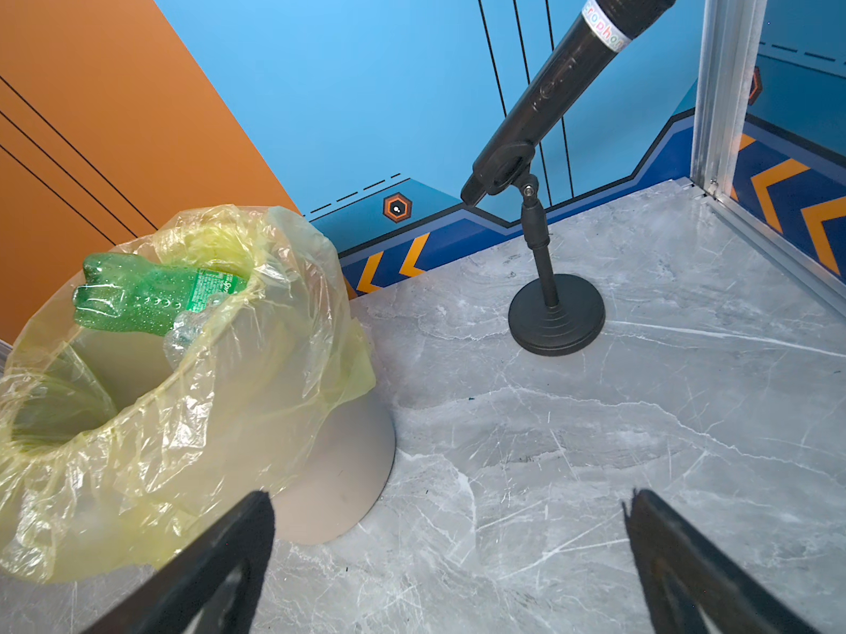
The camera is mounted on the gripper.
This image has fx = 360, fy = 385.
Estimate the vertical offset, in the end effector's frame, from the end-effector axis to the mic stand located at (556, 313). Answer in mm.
115 mm down.
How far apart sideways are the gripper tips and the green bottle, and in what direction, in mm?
244 mm to the left.
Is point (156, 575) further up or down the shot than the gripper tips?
Down.
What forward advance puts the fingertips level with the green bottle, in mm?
197 mm.
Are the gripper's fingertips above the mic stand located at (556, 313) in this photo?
No.
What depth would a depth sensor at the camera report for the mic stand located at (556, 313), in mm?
426 mm.
